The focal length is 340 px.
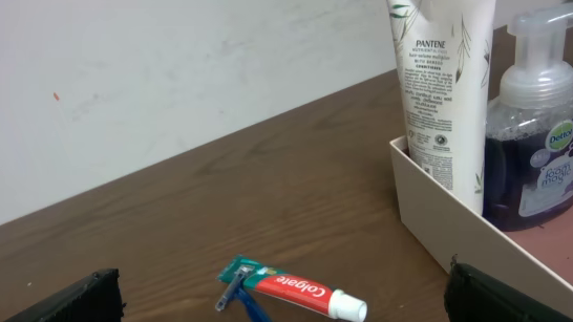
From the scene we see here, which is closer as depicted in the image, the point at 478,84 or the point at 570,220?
the point at 478,84

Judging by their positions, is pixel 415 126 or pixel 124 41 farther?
pixel 124 41

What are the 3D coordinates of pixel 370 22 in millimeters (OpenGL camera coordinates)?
(149, 246, -609)

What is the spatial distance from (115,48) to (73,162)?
0.694ft

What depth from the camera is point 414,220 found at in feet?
0.979

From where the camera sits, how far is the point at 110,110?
0.557 meters

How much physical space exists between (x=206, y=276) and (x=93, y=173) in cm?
37.6

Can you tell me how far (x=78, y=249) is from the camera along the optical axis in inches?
17.64

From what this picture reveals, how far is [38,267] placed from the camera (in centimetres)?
43.6

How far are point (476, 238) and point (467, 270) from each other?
13.4 centimetres

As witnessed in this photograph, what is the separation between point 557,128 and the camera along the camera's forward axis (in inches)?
9.39

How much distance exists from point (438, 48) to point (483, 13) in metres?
0.030

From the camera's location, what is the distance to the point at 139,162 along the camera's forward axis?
60.6 cm

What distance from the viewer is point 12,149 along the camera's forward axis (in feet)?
1.778

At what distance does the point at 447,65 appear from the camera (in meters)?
0.214

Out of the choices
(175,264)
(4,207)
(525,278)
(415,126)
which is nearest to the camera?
(525,278)

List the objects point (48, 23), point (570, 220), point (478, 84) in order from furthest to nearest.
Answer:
1. point (48, 23)
2. point (570, 220)
3. point (478, 84)

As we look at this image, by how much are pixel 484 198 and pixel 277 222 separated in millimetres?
203

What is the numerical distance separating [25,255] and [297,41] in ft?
1.756

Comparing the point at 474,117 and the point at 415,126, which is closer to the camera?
the point at 474,117

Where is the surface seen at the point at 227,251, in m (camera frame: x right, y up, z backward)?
(-0.064, -0.097, -0.365)

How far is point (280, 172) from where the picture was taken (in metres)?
0.466

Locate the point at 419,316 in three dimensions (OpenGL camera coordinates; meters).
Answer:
(0.097, -0.114, -0.251)
